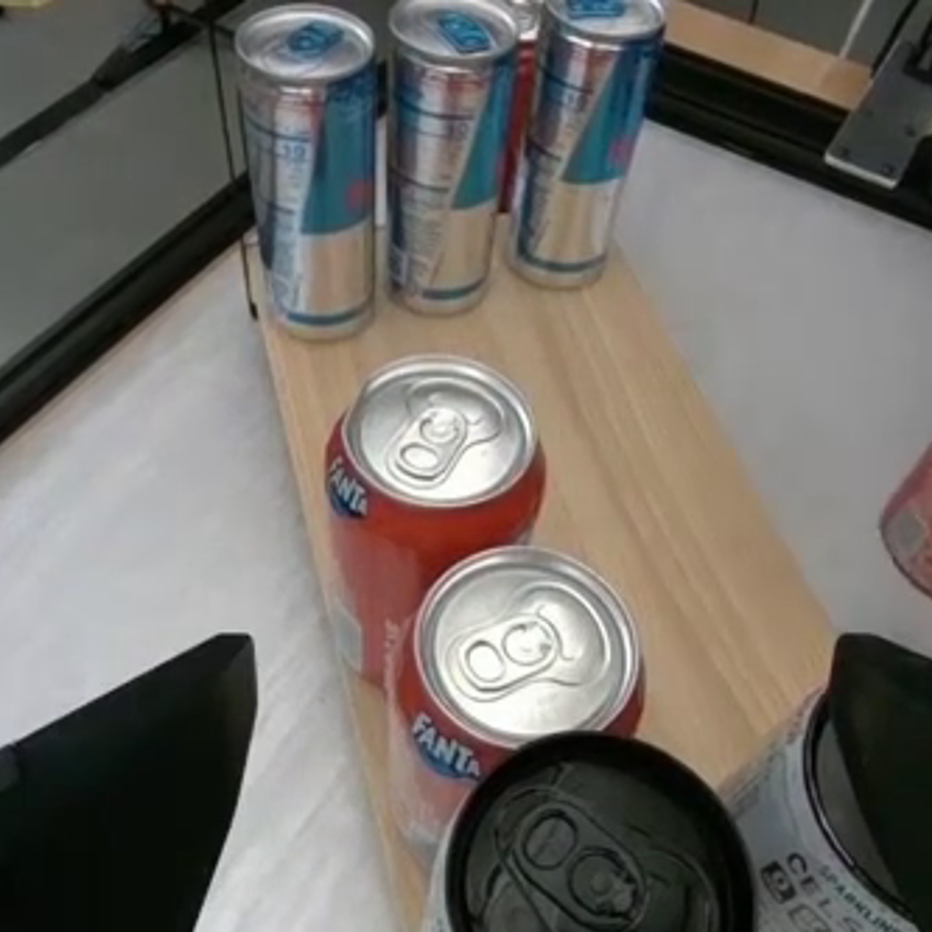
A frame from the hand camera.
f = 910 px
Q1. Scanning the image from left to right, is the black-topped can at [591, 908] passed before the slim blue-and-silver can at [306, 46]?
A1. No.

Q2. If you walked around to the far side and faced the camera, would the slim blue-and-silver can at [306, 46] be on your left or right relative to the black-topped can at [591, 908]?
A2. Right.

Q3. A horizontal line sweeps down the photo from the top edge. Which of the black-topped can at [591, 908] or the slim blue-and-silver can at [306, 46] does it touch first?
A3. The slim blue-and-silver can.

